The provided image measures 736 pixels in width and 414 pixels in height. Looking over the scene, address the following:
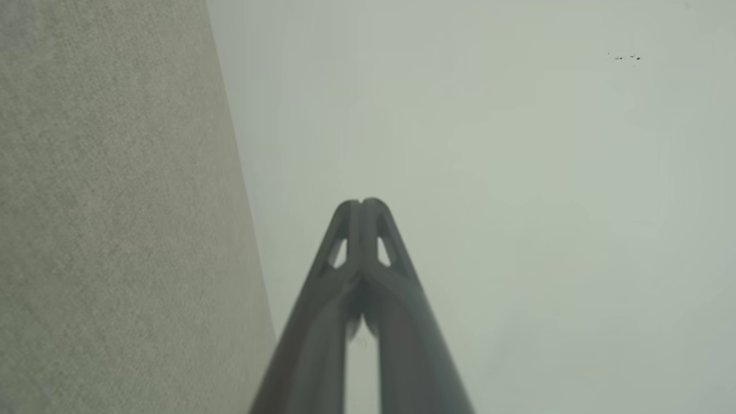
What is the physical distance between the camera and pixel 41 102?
167 millimetres

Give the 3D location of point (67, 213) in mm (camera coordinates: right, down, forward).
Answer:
(-134, 3, 186)

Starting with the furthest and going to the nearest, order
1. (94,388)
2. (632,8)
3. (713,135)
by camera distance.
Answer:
(713,135) > (632,8) > (94,388)

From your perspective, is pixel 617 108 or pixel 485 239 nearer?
pixel 617 108

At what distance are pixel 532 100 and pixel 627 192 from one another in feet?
0.840

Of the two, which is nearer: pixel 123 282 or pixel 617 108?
pixel 123 282

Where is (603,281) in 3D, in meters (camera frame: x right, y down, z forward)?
(0.464, 0.147, 0.817)

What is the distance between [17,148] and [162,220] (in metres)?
0.110

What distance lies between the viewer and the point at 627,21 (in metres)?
0.521

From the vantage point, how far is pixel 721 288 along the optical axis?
32.35 inches

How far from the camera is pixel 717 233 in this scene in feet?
2.413

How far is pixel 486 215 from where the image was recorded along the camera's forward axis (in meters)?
0.725

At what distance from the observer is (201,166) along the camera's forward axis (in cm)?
31.8

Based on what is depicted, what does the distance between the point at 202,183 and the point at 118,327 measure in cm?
12.7

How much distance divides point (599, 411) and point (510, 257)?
0.586 metres

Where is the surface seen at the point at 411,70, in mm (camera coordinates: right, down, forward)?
(60, -191, 570)

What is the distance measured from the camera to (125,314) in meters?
0.229

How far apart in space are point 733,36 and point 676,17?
9.1 cm

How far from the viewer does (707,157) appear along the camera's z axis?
2.102 feet

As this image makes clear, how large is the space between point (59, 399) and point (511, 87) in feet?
1.911

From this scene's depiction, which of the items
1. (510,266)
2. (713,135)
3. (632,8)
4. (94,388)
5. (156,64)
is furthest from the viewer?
(510,266)

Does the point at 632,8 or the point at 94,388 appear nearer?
the point at 94,388

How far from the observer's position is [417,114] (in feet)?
2.003
